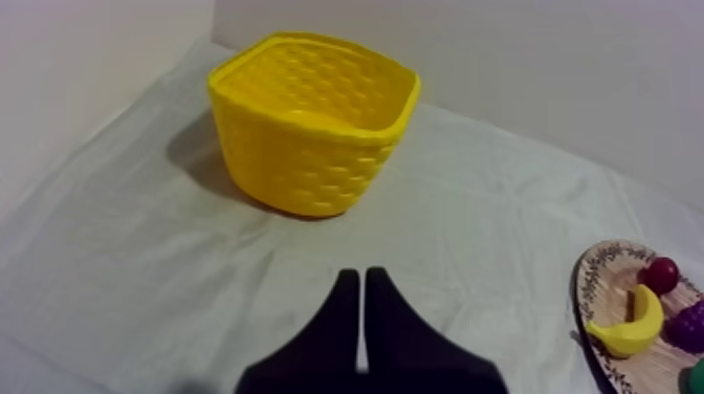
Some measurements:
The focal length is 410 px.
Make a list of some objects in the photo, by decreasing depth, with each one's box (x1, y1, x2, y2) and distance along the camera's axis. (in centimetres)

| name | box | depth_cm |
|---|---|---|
| patterned plate | [574, 240, 704, 394] | 43.6 |
| yellow basket | [208, 32, 420, 217] | 35.4 |
| yellow banana | [586, 284, 664, 357] | 32.5 |

